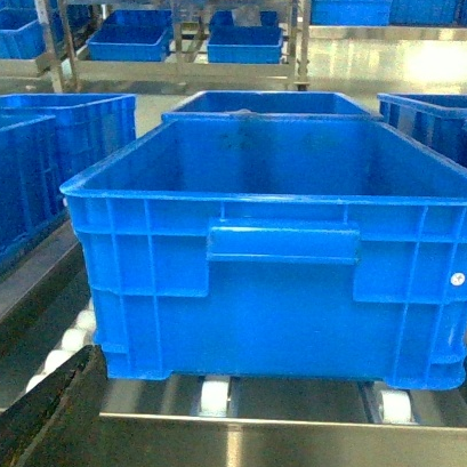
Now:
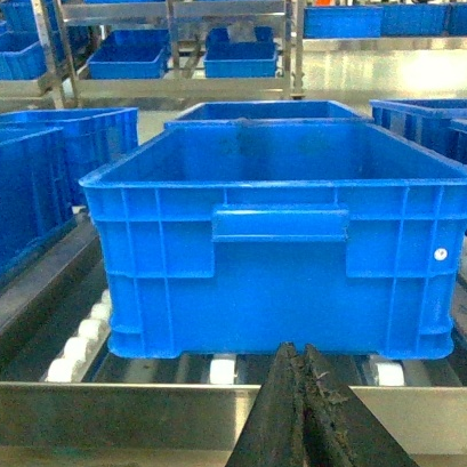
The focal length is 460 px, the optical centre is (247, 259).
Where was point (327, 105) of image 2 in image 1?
[333, 98]
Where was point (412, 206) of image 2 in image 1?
[430, 226]
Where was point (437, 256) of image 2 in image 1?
[454, 281]
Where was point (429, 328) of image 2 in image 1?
[441, 357]
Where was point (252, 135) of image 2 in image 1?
[255, 130]
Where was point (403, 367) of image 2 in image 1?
[411, 396]
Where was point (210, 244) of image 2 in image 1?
[204, 262]
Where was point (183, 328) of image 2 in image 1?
[173, 348]
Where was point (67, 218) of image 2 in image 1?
[58, 211]
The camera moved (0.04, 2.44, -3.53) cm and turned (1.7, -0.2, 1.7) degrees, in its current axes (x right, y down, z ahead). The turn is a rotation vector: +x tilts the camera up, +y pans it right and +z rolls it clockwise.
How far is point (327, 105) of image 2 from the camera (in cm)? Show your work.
Same point in image 1: (333, 98)
Lens distortion: small
With the camera's turn undone = (333, 98) rotated by (-1.7, 0.2, -1.7) degrees = (329, 111)
Disparity in y = 111 - 105 = 6 px, too small to triangulate
Estimated depth ~ 111.4 cm
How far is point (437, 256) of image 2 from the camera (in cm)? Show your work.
Same point in image 1: (454, 281)
Lens distortion: small
With the camera's turn undone = (454, 281) rotated by (-1.7, 0.2, -1.7) degrees = (457, 289)
Disparity in y = 289 - 256 = 33 px
Pixels from centre = 289 - 259 = 30 px
Depth = (focal length * move down - pixels from centre * move ahead) / disparity = (460 * 2.44 - 30 * (-3.53)) / 33 = (1122.4 - (-105.9)) / 33 = 1228.3 / 33 = 37.2 cm
